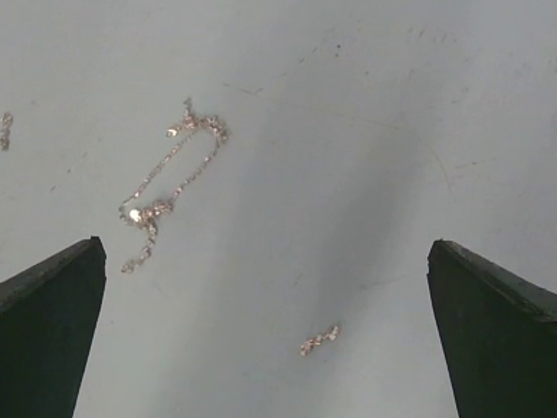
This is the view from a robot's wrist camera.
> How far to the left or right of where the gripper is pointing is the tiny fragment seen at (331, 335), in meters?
Right by 0.038 meters.
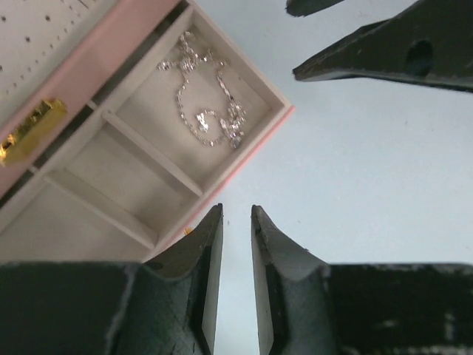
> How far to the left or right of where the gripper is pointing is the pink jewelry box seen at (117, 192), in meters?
Left by 0.081 meters.
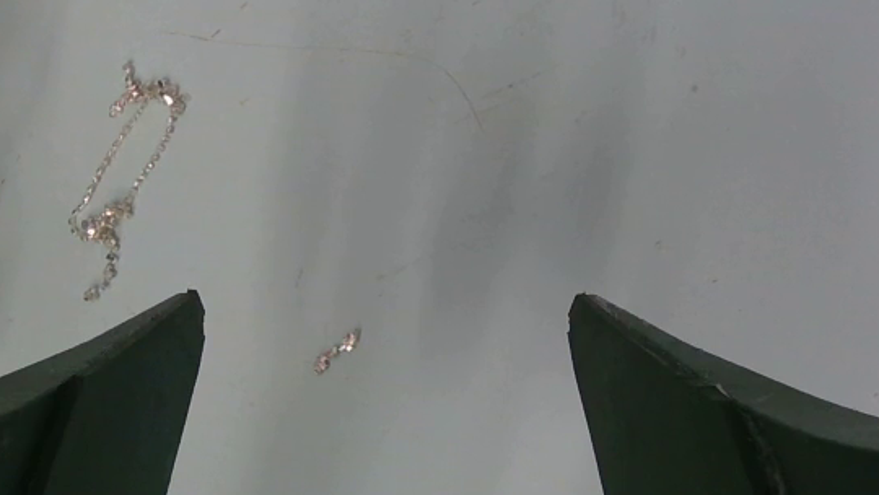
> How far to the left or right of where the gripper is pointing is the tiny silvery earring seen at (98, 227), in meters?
Left by 0.146 meters.
